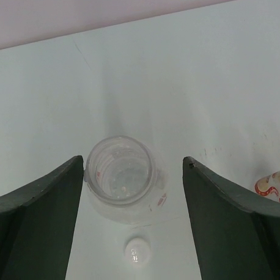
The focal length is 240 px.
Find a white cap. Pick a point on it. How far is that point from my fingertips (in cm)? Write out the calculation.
Where the fingertips would meet: at (132, 161), depth: about 14.9 cm
White cap: at (137, 251), depth: about 29.3 cm
Ahead = object depth - fingertip depth = 29.3 - 14.9 = 14.4 cm
Right of the fingertips: about 0.5 cm
Down from the fingertips: about 12.7 cm
Total distance = sqrt(ahead^2 + right^2 + down^2) = sqrt(14.4^2 + 0.5^2 + 12.7^2) = 19.2 cm
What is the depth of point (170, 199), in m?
0.308
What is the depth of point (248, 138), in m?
0.324
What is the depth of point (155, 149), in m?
0.327
